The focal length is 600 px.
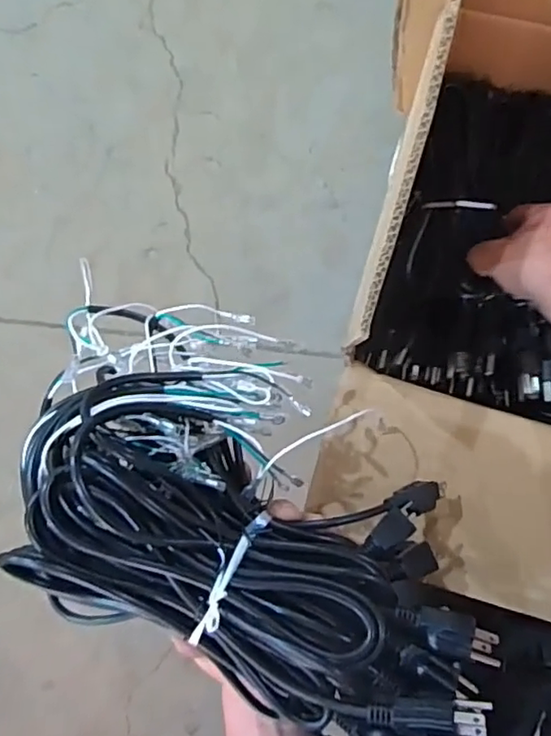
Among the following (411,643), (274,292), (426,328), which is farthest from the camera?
(274,292)

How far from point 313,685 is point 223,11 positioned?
1.636m

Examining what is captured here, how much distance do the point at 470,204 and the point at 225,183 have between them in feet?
3.355

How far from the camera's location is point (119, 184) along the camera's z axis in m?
1.583

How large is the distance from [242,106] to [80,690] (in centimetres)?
161.1

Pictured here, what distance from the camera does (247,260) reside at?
1518 mm

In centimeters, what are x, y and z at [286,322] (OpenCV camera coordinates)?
(2.9, -11.4, 150.9)

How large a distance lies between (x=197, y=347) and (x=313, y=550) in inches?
7.03

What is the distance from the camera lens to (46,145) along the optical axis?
163.1cm

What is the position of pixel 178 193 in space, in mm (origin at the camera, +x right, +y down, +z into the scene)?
(-246, -443, 1547)

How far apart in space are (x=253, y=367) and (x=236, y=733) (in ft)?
0.985

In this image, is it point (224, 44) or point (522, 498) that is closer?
point (522, 498)

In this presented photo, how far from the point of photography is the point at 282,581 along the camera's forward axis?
1.237 ft

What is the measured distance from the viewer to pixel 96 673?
5.313ft

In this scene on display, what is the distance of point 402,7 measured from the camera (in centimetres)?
57.6

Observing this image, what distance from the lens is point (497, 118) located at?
0.628 meters

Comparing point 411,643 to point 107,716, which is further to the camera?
point 107,716

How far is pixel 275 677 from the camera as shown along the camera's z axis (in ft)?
1.206

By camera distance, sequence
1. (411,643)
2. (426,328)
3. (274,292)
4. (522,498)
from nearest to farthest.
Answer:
(411,643) → (522,498) → (426,328) → (274,292)

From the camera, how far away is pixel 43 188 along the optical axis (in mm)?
1624

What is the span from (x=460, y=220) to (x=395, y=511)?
1.064 ft

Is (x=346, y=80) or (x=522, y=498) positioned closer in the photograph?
(x=522, y=498)

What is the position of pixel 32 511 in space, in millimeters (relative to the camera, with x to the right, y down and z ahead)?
(-150, 89, 373)
